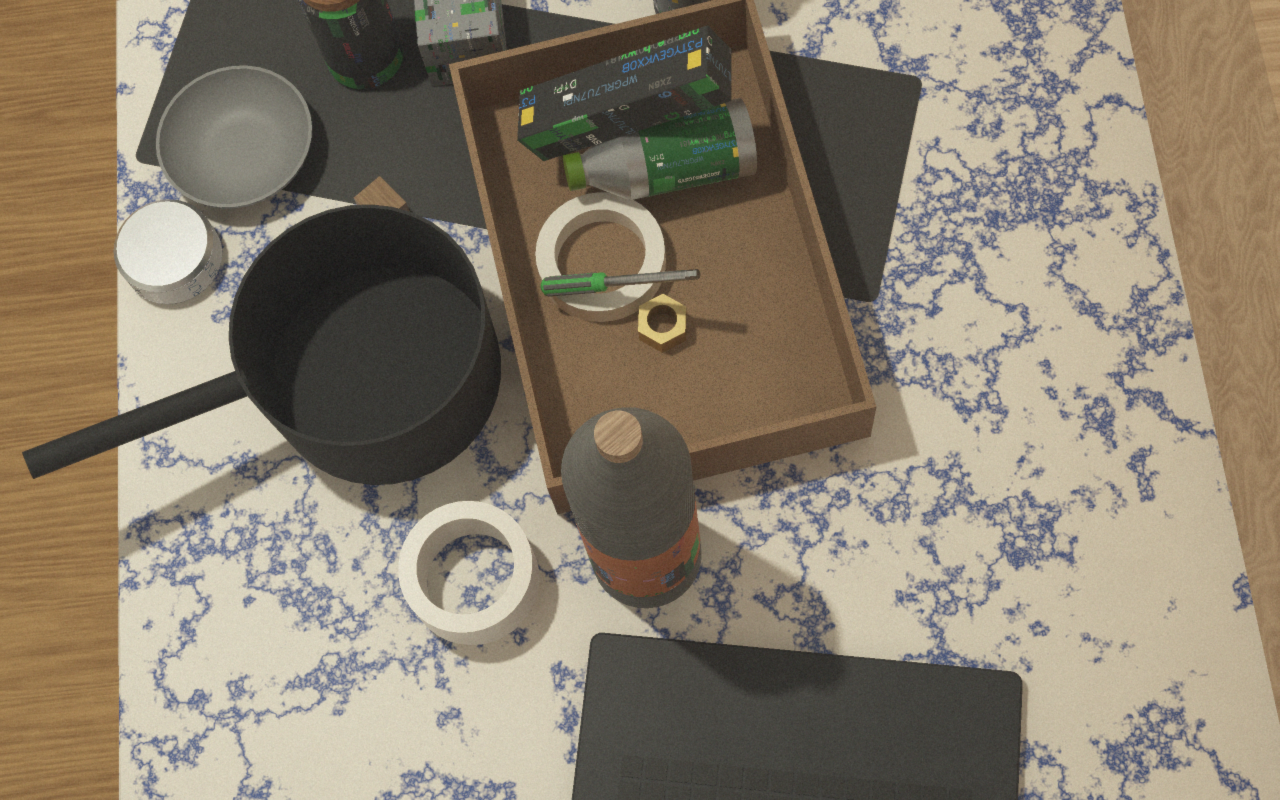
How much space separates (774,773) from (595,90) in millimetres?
552

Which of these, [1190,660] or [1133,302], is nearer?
[1190,660]

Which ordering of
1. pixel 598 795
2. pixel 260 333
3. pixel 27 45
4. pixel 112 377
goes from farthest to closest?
1. pixel 27 45
2. pixel 112 377
3. pixel 260 333
4. pixel 598 795

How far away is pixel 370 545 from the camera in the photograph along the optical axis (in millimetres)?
1442

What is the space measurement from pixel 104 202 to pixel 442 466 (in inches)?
53.66

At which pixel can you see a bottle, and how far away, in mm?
[634,505], 1175 mm

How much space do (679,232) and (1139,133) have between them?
39.9cm

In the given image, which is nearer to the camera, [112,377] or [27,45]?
[112,377]

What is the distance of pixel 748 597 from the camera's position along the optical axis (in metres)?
1.408

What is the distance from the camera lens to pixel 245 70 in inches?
61.20

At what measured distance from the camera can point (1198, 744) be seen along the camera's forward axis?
135.0 centimetres

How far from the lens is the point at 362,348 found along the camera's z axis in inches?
58.81

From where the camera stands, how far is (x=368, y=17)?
4.852ft

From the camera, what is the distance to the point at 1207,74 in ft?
4.411

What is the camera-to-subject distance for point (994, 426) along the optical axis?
1442mm

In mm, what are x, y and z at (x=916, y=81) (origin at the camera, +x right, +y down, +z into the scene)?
(239, -275, 1546)

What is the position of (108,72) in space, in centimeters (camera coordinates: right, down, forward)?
(-79.9, -49.2, 269.3)

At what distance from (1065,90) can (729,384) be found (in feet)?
1.288
